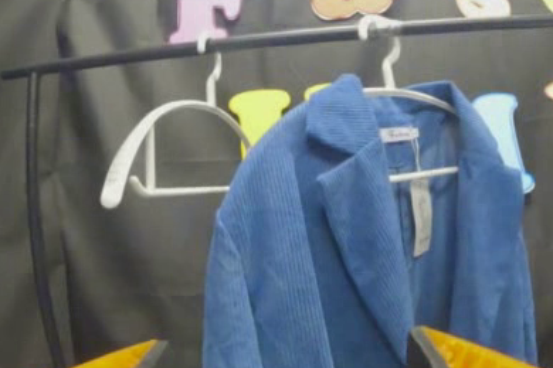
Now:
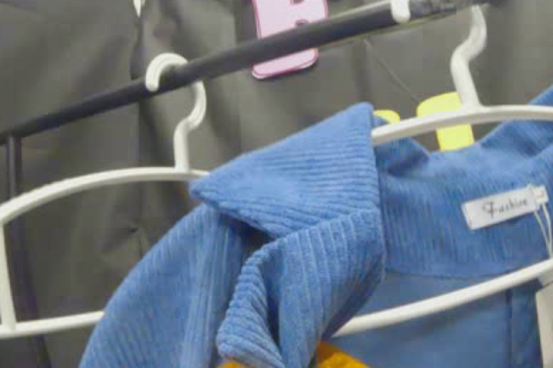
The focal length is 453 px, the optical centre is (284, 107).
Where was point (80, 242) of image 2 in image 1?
[1, 180]
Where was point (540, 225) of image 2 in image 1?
[413, 151]
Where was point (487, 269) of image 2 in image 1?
[388, 167]
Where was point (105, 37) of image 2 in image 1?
out of view
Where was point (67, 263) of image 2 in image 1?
out of view
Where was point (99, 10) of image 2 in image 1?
out of view
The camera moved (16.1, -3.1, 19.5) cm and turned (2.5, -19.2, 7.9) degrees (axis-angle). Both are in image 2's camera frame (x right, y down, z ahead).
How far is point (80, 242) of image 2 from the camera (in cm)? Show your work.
In image 1: (1, 180)
Lens distortion: too large to triangulate
Estimated depth ≈ 94.9 cm
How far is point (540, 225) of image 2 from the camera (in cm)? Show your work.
In image 1: (413, 151)
Lens distortion: too large to triangulate
Estimated depth ≈ 21.8 cm
